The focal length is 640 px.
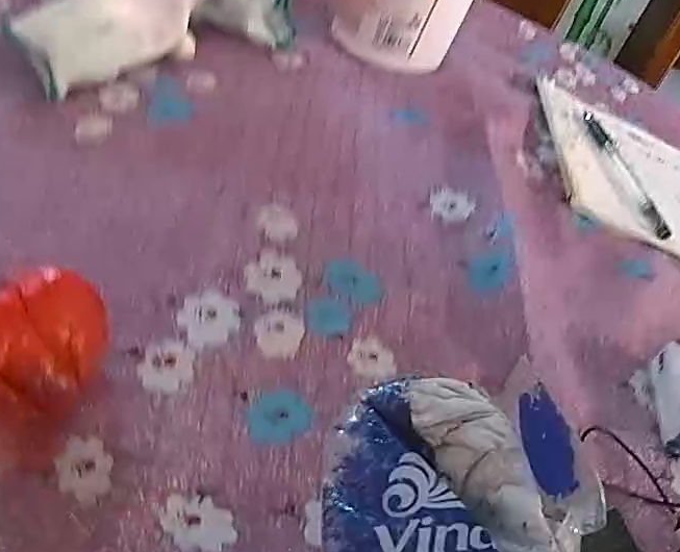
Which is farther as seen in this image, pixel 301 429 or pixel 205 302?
pixel 205 302

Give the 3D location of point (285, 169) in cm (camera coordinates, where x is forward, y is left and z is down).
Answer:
(30.6, 2.7, -5.2)

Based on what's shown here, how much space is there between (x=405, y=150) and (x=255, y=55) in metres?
0.126

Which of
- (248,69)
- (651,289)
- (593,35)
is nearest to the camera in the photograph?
(651,289)

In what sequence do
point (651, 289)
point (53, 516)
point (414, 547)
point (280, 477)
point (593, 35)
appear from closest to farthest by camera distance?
1. point (414, 547)
2. point (53, 516)
3. point (280, 477)
4. point (651, 289)
5. point (593, 35)

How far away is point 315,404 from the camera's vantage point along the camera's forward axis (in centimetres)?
20.7

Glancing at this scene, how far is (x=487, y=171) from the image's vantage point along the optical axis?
0.359 metres

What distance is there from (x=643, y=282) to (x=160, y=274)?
24.9cm

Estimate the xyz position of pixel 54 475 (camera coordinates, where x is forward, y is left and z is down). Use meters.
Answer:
(0.165, 0.084, 0.052)

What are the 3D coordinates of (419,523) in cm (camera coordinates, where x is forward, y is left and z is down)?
(10.0, -1.3, 4.1)

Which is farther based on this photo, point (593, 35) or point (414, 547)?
point (593, 35)

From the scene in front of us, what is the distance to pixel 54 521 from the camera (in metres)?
0.155

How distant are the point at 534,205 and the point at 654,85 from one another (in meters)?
1.033

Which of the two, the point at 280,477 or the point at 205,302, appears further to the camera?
the point at 205,302

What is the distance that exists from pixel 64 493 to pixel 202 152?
18.1 cm

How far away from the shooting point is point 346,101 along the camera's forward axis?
0.377 m

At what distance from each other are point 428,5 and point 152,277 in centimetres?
27.6

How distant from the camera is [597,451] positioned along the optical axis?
0.220 metres

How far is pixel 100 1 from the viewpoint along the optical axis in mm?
310

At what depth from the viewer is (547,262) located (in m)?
0.308

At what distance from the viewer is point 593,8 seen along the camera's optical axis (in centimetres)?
119.6

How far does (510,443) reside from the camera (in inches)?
4.25

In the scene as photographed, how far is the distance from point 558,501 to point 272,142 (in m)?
0.257
